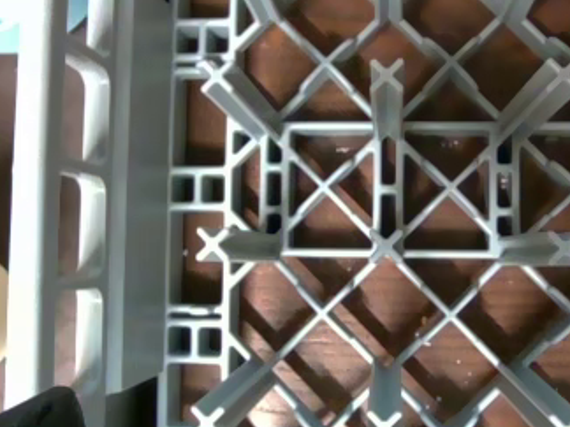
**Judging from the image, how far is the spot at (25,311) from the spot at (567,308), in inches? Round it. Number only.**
8

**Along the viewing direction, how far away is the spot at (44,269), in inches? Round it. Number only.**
7

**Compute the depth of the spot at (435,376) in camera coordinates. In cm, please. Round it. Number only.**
25

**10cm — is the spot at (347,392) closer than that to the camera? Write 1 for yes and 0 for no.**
0

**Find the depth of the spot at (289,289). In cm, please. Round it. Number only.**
26

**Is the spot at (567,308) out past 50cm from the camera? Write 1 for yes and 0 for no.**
0

